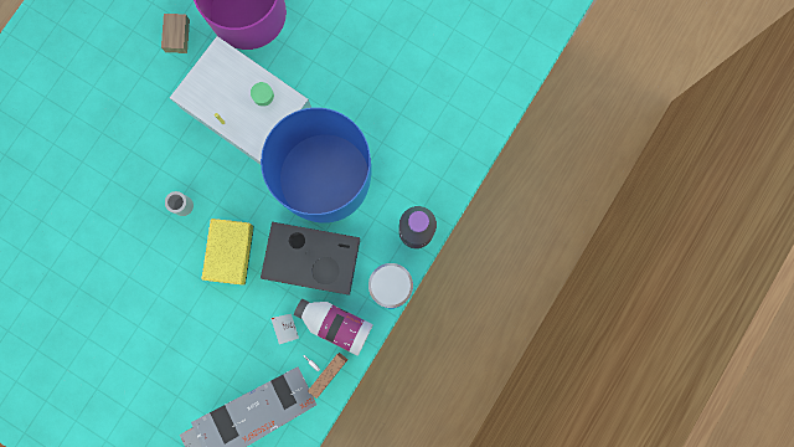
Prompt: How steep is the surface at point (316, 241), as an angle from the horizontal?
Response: approx. 0 deg

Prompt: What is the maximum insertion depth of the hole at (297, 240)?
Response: approx. 3.2cm

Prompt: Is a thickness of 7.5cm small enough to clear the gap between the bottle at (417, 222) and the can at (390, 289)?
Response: no

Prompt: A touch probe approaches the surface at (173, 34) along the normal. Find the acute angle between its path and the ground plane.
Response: approx. 90 deg

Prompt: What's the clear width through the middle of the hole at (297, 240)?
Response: approx. 2.7cm

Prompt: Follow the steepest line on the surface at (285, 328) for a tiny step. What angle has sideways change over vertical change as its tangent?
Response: approx. 15 deg

